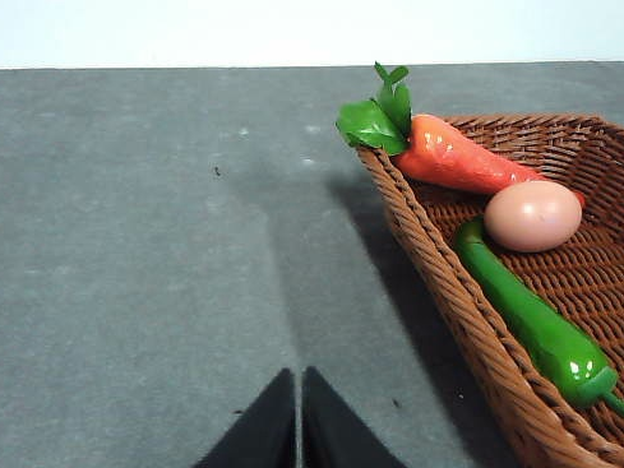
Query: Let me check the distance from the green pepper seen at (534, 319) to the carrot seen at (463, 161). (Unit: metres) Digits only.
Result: 0.142
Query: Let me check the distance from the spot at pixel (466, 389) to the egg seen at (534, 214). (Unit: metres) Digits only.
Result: 0.121
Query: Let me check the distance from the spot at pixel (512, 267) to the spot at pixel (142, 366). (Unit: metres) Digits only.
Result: 0.223
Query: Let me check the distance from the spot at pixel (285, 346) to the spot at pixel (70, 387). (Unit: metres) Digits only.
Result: 0.107
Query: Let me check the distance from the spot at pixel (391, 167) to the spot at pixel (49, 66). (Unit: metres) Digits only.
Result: 0.540
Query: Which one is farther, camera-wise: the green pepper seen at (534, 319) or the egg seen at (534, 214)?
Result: egg
